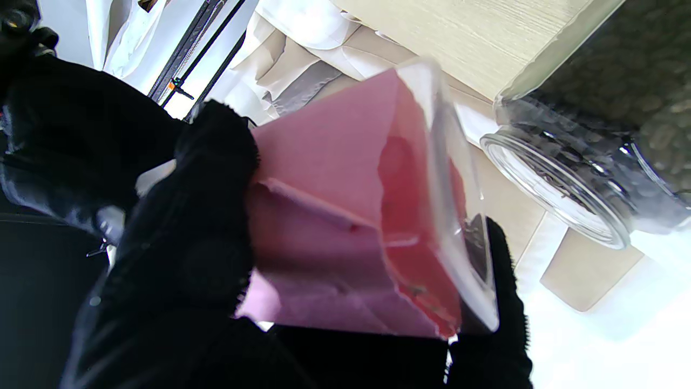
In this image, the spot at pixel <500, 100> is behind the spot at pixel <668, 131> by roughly 6.3 cm.
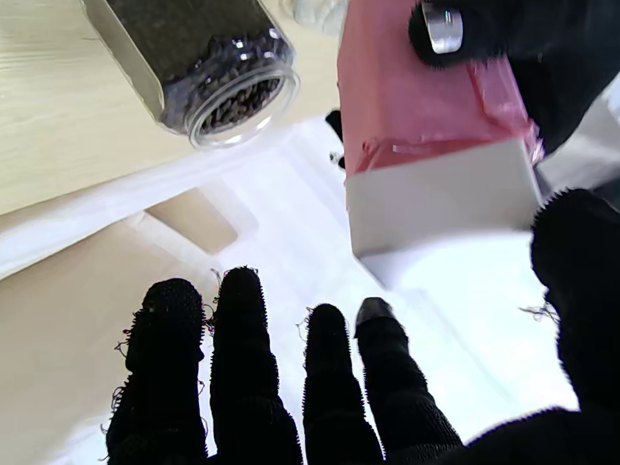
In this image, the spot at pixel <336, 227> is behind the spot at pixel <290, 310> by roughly 13.2 cm.
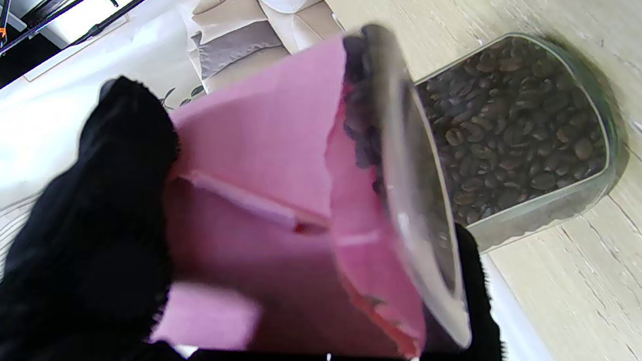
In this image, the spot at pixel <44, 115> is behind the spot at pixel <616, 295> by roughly 67.8 cm.
